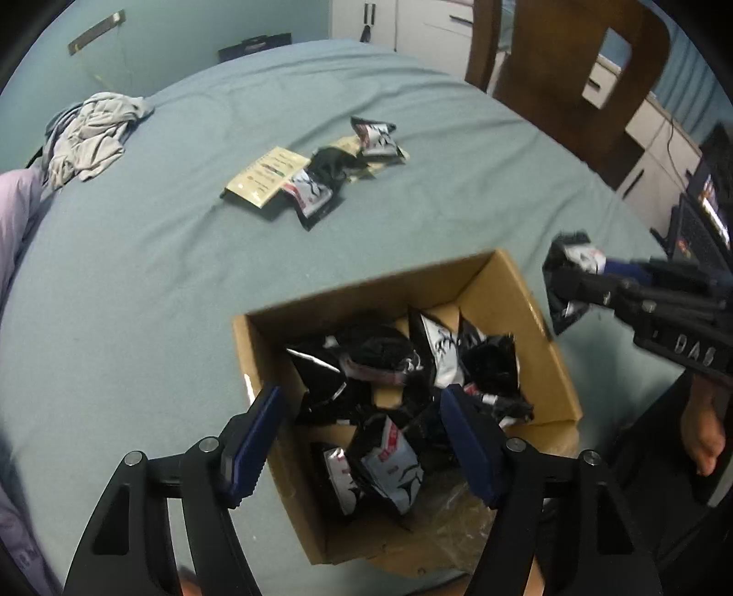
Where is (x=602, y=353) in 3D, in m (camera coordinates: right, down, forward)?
(0.252, 0.043, 0.218)

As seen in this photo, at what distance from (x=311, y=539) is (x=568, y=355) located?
10.11 inches

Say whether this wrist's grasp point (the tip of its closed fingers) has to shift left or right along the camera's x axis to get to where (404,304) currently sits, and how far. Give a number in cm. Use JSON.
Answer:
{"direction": "right", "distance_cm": 2.8}

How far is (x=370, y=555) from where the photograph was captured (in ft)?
0.316

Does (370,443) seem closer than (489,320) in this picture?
Yes

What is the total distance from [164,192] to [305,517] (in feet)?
1.204

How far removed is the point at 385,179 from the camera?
0.934 feet

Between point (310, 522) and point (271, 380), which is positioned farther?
point (271, 380)

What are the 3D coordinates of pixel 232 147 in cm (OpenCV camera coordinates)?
(-17.5, -22.0, 30.1)

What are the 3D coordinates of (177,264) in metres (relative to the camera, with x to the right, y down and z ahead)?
(-0.177, -0.046, 0.224)

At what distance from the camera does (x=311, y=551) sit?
9.0cm

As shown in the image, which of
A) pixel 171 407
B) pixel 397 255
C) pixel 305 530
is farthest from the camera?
pixel 397 255

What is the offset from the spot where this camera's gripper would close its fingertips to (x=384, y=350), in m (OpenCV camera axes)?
(0.012, -0.013, 0.032)

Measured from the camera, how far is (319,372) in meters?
0.170

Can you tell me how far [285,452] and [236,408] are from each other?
0.280 ft

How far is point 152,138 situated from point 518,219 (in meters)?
0.598

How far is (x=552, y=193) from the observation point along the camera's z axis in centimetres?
31.0

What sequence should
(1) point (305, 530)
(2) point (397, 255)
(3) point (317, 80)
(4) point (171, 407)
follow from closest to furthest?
1. (1) point (305, 530)
2. (4) point (171, 407)
3. (2) point (397, 255)
4. (3) point (317, 80)

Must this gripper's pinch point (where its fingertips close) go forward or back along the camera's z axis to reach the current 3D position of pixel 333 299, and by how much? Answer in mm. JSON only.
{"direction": "forward", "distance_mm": 23}

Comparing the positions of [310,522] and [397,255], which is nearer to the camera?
[310,522]

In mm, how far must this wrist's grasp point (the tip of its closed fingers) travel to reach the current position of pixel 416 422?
44

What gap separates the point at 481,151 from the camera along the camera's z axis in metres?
0.330

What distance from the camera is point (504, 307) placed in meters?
0.177

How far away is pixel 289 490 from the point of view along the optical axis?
0.101 meters

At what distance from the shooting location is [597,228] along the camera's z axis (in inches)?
11.64

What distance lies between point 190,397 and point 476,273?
9.17 inches

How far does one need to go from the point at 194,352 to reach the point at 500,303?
0.762 feet
